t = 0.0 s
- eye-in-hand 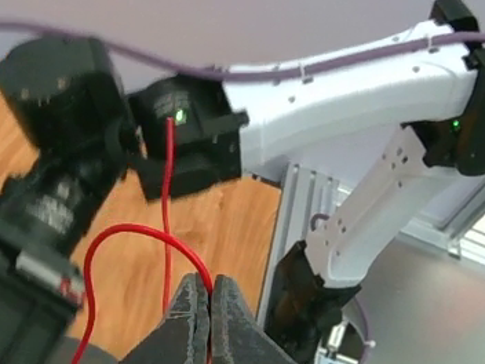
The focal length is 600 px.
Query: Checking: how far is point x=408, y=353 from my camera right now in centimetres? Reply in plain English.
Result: Measured from the camera, point x=408, y=353 is 81.0 cm away.
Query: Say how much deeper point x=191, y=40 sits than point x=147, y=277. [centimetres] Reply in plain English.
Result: Point x=191, y=40 is more remote from the camera than point x=147, y=277 by 13.3 cm.
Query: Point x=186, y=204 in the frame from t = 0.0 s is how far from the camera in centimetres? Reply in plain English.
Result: The range from the camera to point x=186, y=204 in the frame from t = 0.0 s is 85.8 cm.
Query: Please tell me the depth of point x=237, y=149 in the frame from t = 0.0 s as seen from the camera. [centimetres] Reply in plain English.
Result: From the look of it, point x=237, y=149 in the frame from t = 0.0 s is 40.6 cm from the camera.
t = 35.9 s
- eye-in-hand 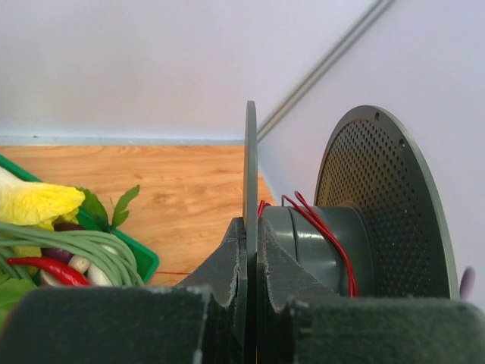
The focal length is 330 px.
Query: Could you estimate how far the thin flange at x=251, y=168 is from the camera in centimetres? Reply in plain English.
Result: From where the picture was taken, the thin flange at x=251, y=168 is about 11.9 cm away.
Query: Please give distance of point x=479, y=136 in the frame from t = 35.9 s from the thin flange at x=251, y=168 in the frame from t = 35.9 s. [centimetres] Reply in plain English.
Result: Point x=479, y=136 in the frame from t = 35.9 s and the thin flange at x=251, y=168 in the frame from t = 35.9 s are 74.7 cm apart.
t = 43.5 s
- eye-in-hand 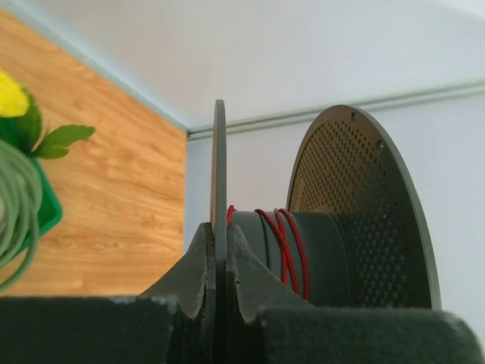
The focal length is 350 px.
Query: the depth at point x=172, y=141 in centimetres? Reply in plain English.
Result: Relative to the camera, point x=172, y=141 sits at a depth of 94.3 cm.
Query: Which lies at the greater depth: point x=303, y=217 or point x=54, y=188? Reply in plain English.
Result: Of the pair point x=303, y=217 and point x=54, y=188, the one farther out is point x=54, y=188.
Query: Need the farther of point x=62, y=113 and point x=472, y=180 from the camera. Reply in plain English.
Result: Given point x=62, y=113 and point x=472, y=180, the farther one from the lens is point x=472, y=180.
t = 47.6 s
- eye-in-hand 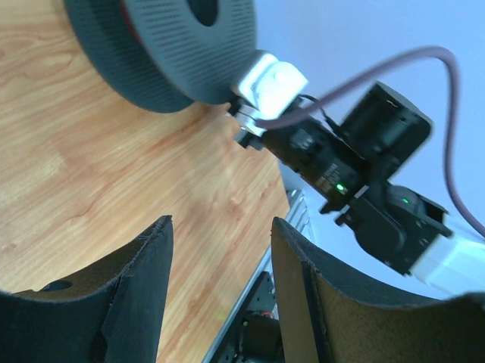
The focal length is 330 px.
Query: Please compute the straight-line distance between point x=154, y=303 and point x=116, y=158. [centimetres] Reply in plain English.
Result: The segment joining point x=154, y=303 and point x=116, y=158 has a length of 21.7 cm.
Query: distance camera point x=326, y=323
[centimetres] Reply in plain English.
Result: Relative to the camera, point x=326, y=323 sits at a depth of 6.9 cm.
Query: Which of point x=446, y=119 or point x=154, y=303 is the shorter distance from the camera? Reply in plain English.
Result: Looking at point x=446, y=119 and point x=154, y=303, what sits nearer the lens is point x=154, y=303.
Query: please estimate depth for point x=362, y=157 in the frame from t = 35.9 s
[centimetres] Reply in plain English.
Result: The image puts point x=362, y=157 in the frame from t = 35.9 s at a depth of 16.3 cm.
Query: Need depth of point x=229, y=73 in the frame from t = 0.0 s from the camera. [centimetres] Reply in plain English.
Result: Along the camera's viewing axis, point x=229, y=73 in the frame from t = 0.0 s is 42.4 cm out.
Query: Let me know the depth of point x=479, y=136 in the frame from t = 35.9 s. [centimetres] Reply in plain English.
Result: The image puts point x=479, y=136 in the frame from t = 35.9 s at a depth of 66.8 cm.
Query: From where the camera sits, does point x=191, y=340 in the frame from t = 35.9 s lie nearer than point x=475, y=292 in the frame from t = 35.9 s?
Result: Yes
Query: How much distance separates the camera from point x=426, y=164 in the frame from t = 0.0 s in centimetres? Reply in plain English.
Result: The z-distance from the camera to point x=426, y=164 in the frame from t = 0.0 s is 52.6 cm.
